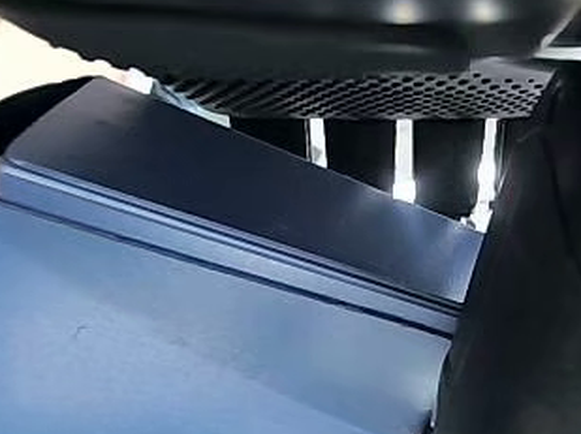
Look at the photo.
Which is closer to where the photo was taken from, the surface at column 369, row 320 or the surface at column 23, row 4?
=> the surface at column 23, row 4
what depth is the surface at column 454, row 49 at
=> 6 centimetres
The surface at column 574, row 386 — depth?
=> 6 centimetres
